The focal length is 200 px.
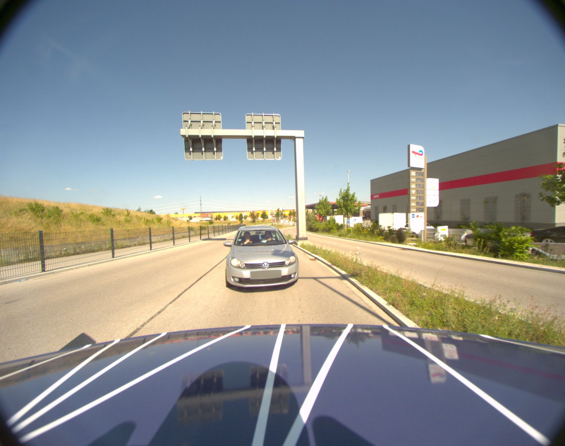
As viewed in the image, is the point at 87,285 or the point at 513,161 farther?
the point at 513,161

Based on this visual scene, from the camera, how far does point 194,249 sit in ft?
43.8

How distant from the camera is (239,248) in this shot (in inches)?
238

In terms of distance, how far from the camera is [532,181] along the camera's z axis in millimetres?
17756

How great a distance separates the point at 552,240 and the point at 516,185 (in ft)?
33.6

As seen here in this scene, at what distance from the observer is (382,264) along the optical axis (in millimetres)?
7672

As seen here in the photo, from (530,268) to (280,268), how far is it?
822cm

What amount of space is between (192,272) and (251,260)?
3592 millimetres

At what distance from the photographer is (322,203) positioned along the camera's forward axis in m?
29.0

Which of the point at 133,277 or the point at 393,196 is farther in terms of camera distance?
the point at 393,196

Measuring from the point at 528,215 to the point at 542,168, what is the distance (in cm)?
412

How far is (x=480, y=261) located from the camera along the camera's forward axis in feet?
24.8

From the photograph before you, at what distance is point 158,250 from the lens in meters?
12.1

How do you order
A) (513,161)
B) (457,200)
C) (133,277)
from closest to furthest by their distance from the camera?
(133,277), (513,161), (457,200)

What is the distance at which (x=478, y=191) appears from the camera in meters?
22.0

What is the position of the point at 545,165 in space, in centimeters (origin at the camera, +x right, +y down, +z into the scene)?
(2242, -513, 1695)

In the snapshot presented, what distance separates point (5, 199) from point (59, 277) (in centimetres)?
2463

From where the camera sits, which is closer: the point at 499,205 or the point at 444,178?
the point at 499,205

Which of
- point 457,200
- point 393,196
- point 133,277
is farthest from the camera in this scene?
point 393,196

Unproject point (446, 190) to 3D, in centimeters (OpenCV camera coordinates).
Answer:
(2094, -449, 2552)

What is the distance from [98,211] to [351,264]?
109 ft

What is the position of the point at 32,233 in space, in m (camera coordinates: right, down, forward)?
(-17.21, 0.56, 13.58)

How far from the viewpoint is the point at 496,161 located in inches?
798
